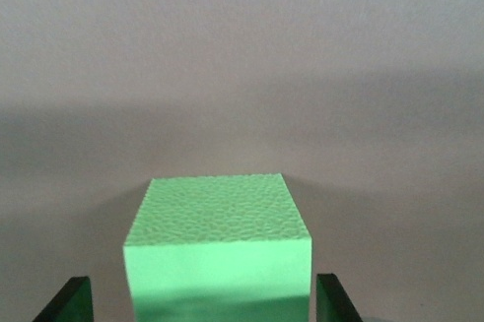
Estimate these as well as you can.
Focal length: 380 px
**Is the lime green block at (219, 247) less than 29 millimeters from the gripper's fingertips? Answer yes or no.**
no

